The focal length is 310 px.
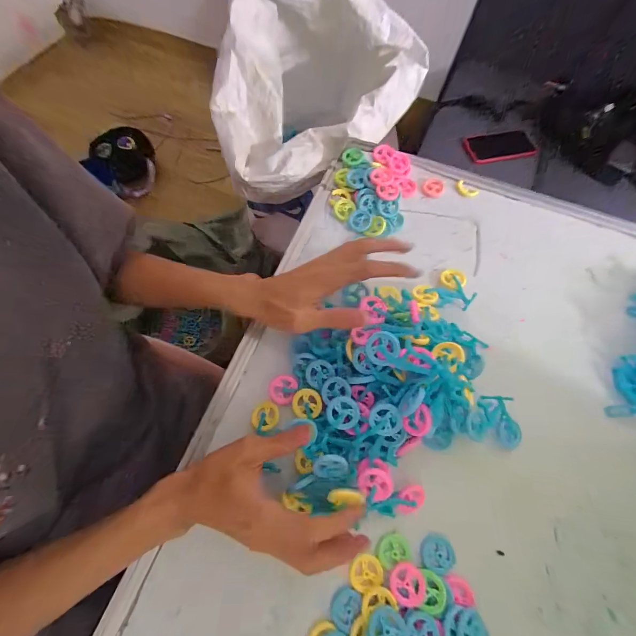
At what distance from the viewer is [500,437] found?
1.025ft

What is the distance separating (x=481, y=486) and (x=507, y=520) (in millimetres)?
35

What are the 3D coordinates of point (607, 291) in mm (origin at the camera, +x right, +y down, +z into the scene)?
(354, -32, 376)

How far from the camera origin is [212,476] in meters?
0.253

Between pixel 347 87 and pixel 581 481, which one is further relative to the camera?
pixel 347 87

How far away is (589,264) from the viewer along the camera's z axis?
39.6 cm

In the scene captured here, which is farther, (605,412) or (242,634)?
(605,412)

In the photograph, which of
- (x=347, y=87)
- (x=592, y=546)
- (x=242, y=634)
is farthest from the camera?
(x=347, y=87)

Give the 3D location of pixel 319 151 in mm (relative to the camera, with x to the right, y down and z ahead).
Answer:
(2, -249, 462)

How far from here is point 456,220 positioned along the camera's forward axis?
413 millimetres

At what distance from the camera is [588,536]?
297mm

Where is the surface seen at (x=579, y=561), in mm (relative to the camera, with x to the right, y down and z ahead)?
(245, 228, 289)

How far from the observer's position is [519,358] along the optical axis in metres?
0.358

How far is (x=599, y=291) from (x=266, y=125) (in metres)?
0.517

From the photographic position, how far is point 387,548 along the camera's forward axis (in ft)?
0.924

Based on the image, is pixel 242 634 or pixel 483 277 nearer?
pixel 242 634

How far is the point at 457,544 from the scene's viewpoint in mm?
289

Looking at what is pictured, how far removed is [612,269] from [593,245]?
0.038m

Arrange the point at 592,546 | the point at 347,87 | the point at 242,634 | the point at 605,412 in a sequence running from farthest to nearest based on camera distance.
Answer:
the point at 347,87
the point at 605,412
the point at 592,546
the point at 242,634

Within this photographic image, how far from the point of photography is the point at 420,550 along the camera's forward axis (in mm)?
284

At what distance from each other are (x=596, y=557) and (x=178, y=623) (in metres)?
0.383

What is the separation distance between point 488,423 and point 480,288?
0.164 meters

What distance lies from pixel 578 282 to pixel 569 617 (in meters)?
0.343
